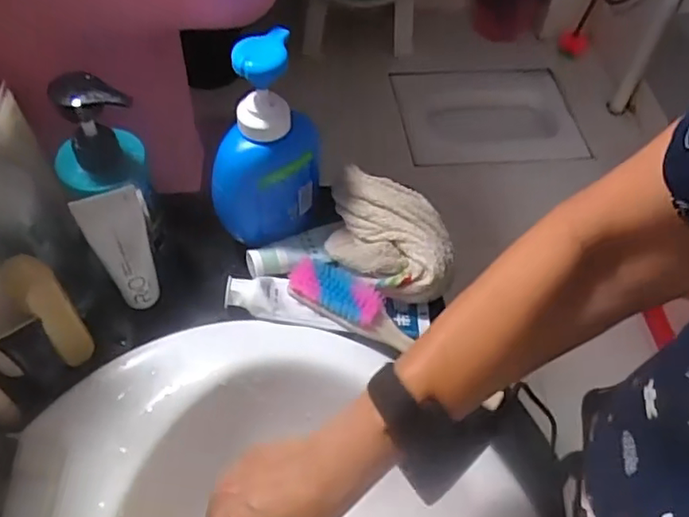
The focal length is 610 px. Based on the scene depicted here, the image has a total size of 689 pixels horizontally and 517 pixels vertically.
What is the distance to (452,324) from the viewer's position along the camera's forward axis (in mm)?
371

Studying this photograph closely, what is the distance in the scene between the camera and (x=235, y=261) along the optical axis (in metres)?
0.638

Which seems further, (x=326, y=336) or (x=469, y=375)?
(x=326, y=336)

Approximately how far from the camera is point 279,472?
1.330ft

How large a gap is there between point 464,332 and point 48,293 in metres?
0.318

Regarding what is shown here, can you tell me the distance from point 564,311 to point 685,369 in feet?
0.265

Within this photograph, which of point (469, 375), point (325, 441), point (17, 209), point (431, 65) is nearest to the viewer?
point (469, 375)

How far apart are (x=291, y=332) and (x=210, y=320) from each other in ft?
0.265

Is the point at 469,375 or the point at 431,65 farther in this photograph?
the point at 431,65

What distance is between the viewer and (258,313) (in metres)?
0.580

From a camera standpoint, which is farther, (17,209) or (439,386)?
(17,209)

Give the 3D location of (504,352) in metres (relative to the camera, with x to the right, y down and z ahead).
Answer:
(0.090, 0.053, 0.348)

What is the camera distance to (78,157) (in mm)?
496

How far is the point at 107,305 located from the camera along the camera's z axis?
575mm

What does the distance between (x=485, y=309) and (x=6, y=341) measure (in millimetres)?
359

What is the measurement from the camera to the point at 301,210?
2.032ft

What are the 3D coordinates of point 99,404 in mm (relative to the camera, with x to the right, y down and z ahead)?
(-210, 125, 527)

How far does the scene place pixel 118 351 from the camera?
0.575 meters

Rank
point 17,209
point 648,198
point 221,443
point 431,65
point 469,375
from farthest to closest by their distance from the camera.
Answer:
1. point 431,65
2. point 221,443
3. point 17,209
4. point 469,375
5. point 648,198

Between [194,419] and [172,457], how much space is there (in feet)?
0.120

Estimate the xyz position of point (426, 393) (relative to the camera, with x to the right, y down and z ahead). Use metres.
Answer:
(0.048, 0.080, 0.363)

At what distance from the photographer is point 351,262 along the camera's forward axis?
1.947ft

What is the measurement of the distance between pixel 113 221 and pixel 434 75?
1.907 meters
